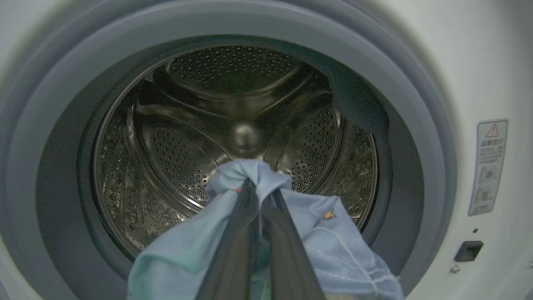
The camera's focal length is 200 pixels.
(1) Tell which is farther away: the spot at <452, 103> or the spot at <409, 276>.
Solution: The spot at <409, 276> is the farther one.
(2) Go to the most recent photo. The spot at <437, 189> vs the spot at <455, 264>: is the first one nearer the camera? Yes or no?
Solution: yes
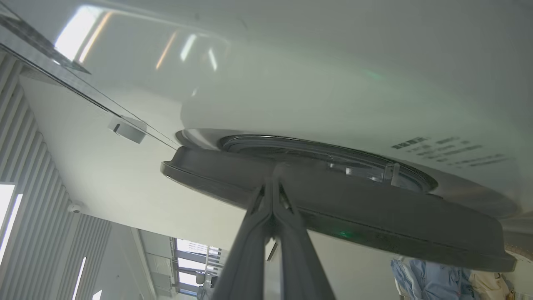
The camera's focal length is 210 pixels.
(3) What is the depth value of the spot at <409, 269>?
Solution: Its depth is about 44.4 centimeters.
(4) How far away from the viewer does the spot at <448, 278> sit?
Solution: Estimated at 38.9 centimeters.
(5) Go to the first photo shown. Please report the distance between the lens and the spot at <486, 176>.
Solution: Roughly 13.2 centimeters from the viewpoint.
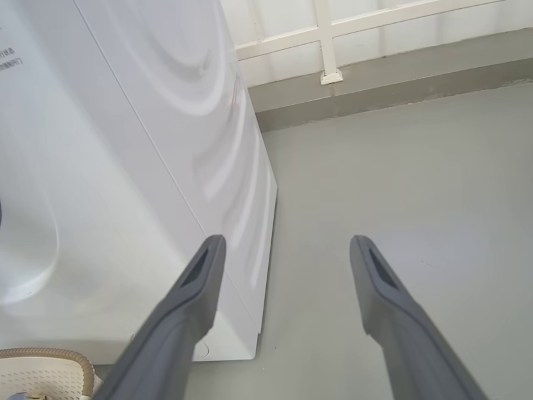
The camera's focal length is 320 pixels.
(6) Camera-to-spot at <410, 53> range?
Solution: The depth is 98.2 centimeters.
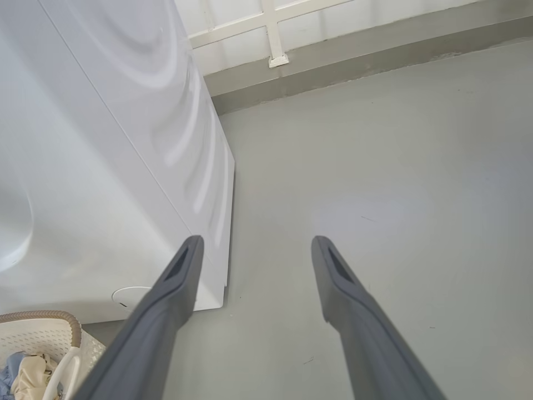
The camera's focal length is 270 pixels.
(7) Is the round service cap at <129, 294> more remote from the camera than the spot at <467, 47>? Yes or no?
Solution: no
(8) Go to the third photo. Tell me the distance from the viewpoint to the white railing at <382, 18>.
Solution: 84.5 centimeters from the camera.
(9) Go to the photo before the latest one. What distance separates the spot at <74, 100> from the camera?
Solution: Around 20.3 centimeters.
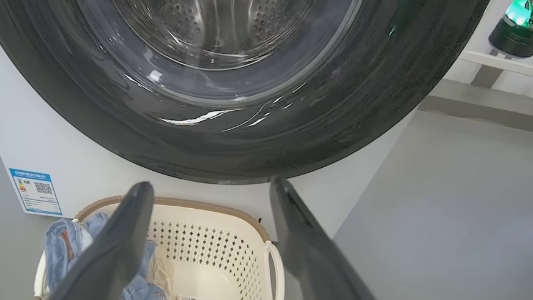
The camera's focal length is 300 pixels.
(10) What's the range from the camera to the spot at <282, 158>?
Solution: 38.6 centimeters or so.
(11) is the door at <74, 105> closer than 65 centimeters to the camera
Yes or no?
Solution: yes
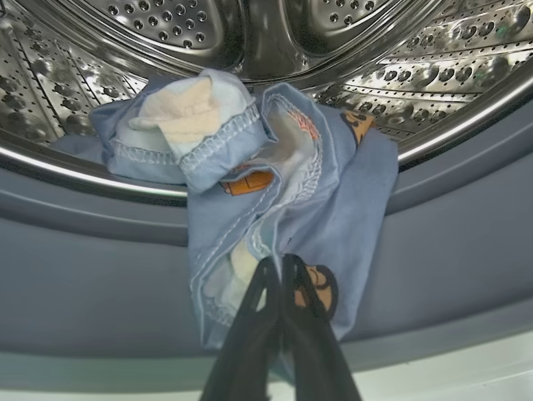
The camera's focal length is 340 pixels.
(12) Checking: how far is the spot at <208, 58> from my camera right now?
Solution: About 37.8 centimeters from the camera.
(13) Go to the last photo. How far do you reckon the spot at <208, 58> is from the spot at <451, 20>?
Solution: Roughly 24.6 centimeters.
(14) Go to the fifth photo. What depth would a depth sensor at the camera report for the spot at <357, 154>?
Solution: It's about 45.3 centimeters away.
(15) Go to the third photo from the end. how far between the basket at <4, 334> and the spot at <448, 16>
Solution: Close to 137.3 centimeters.
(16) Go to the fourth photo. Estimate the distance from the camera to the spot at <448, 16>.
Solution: About 88.0 centimeters from the camera.
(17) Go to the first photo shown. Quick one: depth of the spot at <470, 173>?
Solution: Somewhere near 13.1 centimeters.
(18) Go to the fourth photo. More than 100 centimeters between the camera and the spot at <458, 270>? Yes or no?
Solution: no
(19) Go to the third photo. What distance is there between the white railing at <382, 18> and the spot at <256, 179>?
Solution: My estimate is 63.6 centimeters.
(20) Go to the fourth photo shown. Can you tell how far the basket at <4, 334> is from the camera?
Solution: Close to 40.0 centimeters.
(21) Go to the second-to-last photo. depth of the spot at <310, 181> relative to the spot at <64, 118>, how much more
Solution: Something like 15.0 centimeters.
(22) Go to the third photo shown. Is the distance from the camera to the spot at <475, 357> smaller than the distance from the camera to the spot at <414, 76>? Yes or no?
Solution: yes
